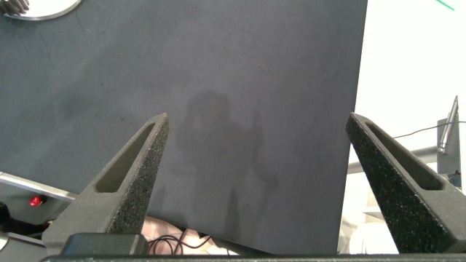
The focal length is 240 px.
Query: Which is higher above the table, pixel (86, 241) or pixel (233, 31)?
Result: pixel (86, 241)
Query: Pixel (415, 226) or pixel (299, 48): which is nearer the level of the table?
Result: pixel (299, 48)
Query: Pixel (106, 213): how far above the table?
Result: 0.264 m
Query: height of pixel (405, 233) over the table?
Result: 0.278 m
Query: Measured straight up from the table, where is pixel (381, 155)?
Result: 0.271 m
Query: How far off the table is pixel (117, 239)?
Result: 0.274 m
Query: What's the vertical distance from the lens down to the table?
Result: 0.344 m
